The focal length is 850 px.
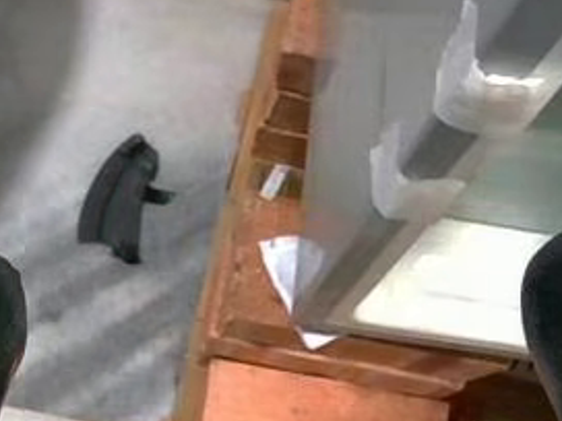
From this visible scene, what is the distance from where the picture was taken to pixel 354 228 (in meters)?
0.406

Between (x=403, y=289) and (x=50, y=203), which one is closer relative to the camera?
(x=403, y=289)

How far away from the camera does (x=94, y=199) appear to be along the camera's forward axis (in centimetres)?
79.5

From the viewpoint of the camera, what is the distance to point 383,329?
21.20 inches

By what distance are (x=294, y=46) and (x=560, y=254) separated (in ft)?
1.947

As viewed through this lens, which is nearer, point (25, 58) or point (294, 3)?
point (294, 3)

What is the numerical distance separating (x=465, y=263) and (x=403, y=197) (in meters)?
0.237

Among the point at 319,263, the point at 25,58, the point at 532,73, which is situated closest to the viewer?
the point at 532,73

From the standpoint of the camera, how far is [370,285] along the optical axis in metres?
0.451

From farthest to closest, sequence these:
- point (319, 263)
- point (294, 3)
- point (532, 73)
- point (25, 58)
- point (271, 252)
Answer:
point (25, 58) → point (294, 3) → point (271, 252) → point (319, 263) → point (532, 73)

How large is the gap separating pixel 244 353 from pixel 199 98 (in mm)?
300

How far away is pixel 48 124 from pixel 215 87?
17.2 cm

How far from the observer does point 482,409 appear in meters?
0.772

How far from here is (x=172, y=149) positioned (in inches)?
32.64

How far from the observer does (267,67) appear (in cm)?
81.5

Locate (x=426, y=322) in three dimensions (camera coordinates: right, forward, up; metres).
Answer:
(0.092, 0.538, -0.072)

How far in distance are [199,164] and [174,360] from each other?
0.197 metres

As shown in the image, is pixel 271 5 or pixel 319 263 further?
pixel 271 5

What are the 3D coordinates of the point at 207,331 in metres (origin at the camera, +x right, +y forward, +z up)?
(-0.059, 0.667, -0.097)

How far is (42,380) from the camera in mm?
725

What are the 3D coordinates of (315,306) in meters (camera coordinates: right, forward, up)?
(0.020, 0.516, -0.060)

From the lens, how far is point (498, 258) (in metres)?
0.561

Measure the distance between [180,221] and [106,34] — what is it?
21.8 centimetres
